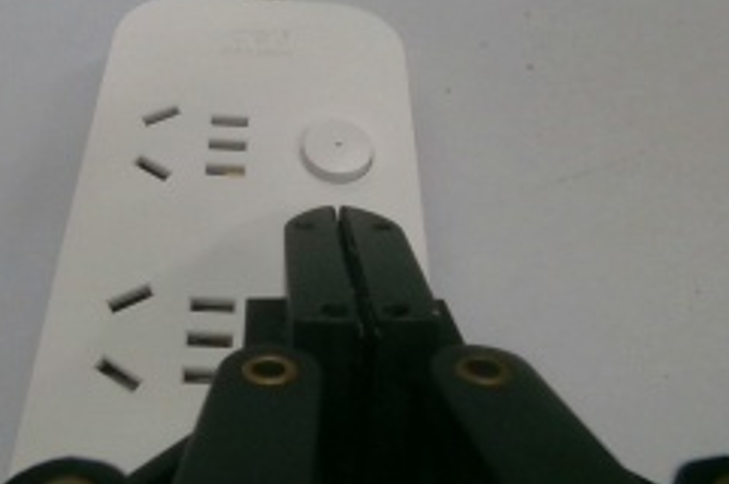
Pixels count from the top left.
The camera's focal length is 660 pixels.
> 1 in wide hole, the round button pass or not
Yes
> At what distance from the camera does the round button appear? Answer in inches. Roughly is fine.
5
